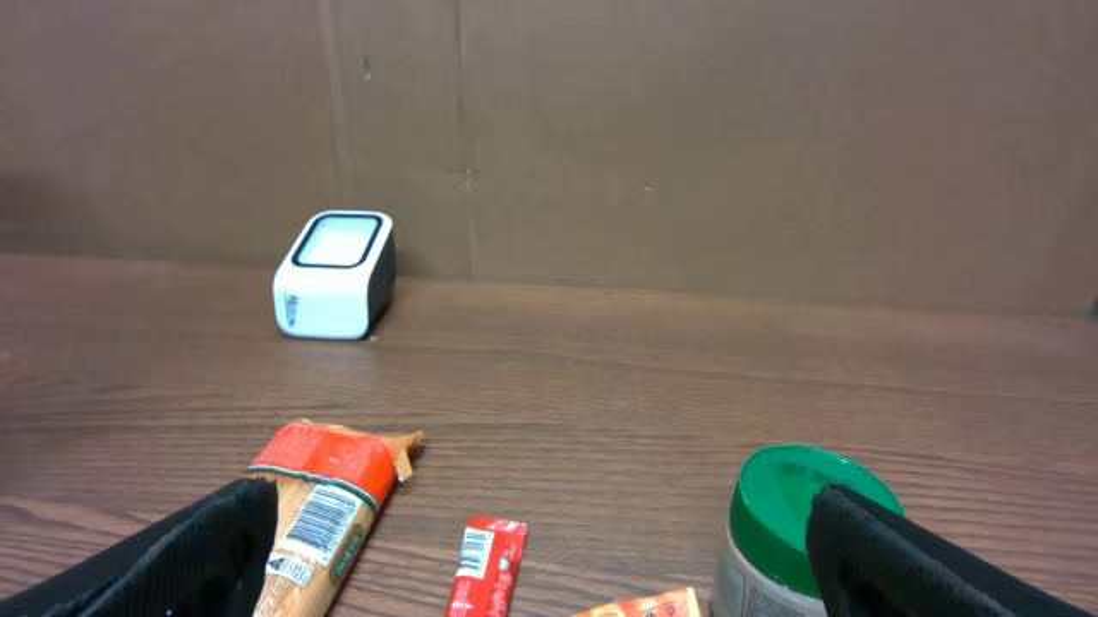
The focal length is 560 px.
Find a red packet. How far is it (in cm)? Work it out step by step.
Position in the image: (493, 542)
Edge pixels: (461, 564), (516, 577)
Apparent size = √((516 − 461)² + (577 − 564)²) = 57 px
Actual size ≈ 2.9 cm
Distance = focal length × actual size ÷ apparent size = 560 × 2.9 ÷ 57 = 28.5 cm
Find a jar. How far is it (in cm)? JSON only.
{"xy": [764, 585], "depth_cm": 22.4}
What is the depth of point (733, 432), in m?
0.399
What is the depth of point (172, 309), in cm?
57.4
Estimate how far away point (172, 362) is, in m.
0.481
